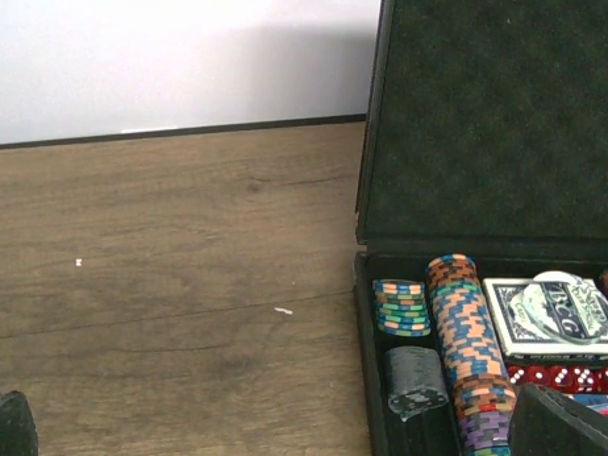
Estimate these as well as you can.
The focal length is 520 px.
> How far from the camera would you say point <8, 330> is? Reply in plain English.
Its depth is about 38.5 cm.
> Let me know the depth of the card deck at pixel <554, 315>. Reply in plain English.
The depth is 39.7 cm.
> What's the extra depth of point <50, 21> beyond point <298, 397>? Reply in plain English.
The gap is 10.3 cm.
